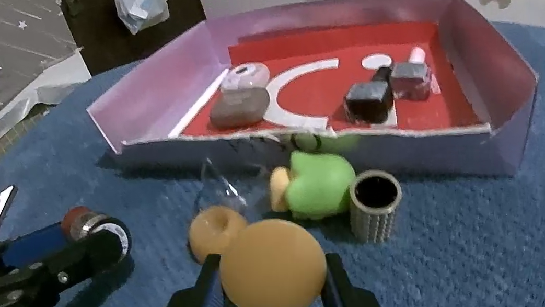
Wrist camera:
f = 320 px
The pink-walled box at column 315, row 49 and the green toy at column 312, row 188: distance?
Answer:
Approximately 251 millimetres.
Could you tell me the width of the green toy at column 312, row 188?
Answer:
Approximately 43 millimetres.
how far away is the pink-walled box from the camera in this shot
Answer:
Approximately 352 millimetres.
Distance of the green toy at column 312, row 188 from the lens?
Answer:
Approximately 161 millimetres.
